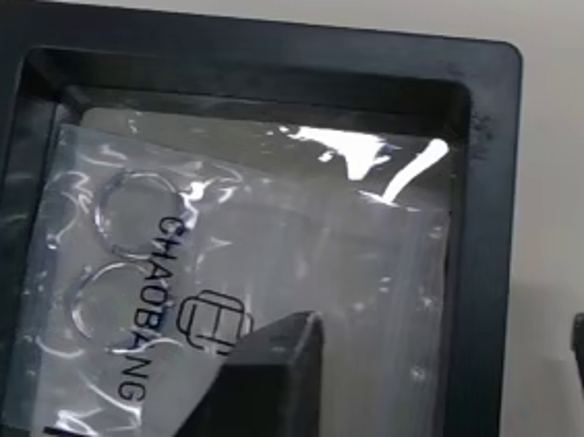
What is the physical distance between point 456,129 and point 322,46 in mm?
21

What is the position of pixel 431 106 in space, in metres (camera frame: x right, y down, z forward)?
(0.018, -0.015, 0.108)

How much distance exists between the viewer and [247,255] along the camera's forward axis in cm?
10.9

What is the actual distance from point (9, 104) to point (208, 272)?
0.033 meters

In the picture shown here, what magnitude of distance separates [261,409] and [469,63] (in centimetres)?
5.4

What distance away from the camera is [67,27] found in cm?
11.0

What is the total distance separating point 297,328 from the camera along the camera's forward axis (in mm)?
89

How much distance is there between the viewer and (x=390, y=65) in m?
0.104

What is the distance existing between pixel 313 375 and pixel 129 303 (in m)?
0.035

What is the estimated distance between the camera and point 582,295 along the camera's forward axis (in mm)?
114

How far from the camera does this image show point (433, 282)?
0.346 ft

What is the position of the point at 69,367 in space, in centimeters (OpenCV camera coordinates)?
(-2.9, 2.0, 11.1)

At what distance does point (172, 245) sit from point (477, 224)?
0.040 m

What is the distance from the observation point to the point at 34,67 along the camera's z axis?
0.367ft

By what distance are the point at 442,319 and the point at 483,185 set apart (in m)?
0.018

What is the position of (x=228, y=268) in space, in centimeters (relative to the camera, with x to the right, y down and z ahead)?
(-0.8, 0.6, 10.9)

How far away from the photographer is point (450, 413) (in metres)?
0.095

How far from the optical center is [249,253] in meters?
0.109
